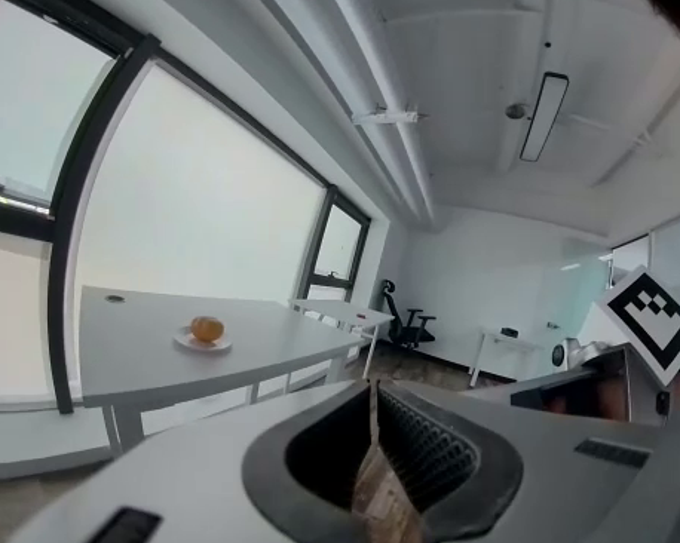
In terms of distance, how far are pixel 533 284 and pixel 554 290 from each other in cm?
30.6

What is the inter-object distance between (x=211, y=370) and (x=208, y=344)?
11.6 cm

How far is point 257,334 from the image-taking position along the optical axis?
689 mm

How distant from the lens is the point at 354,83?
0.95 metres

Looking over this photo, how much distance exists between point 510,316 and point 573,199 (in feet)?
6.15

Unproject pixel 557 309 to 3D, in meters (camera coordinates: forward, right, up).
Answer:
(2.060, 2.763, -0.512)

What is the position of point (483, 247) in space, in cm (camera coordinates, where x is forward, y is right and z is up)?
(263.2, 192.3, 33.4)

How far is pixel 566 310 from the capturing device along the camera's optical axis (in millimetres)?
1993

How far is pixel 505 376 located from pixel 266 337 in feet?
9.91

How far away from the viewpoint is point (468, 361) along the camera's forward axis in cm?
253.0

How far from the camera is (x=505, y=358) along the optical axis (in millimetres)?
2298

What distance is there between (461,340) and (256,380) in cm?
287.4

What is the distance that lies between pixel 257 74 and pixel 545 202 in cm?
339.0

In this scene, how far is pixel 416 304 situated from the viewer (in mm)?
2970

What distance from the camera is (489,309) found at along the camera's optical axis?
2514 mm

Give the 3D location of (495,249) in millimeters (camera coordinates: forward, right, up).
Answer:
(2552, 2064, 291)

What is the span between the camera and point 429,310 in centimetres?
287.9

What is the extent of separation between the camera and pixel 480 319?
2.56 m
